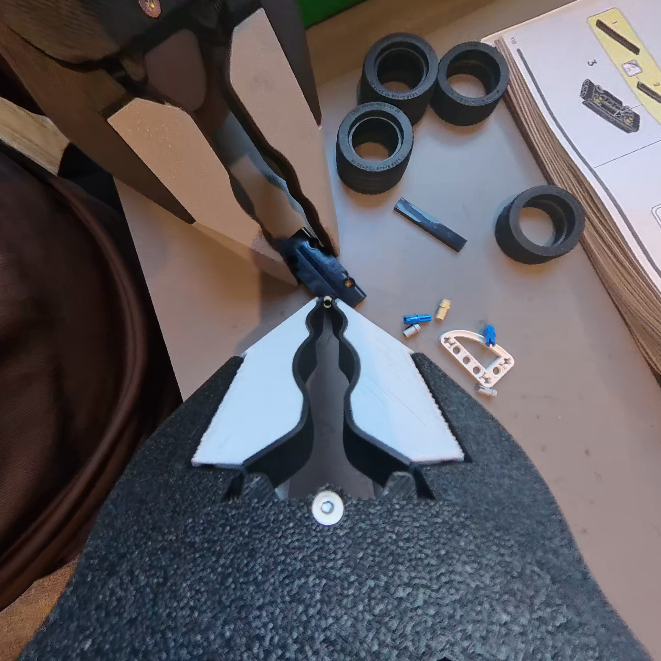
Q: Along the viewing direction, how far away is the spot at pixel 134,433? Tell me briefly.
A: 190mm from the camera.
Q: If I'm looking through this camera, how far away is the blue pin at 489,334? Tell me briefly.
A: Approximately 157mm.
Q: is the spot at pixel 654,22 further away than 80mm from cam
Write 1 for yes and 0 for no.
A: 1
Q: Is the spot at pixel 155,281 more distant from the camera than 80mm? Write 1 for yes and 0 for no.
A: 1
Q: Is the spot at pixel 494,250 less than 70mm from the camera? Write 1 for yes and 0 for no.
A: 0
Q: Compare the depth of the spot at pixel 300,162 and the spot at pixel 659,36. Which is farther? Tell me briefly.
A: I'd go with the spot at pixel 659,36.
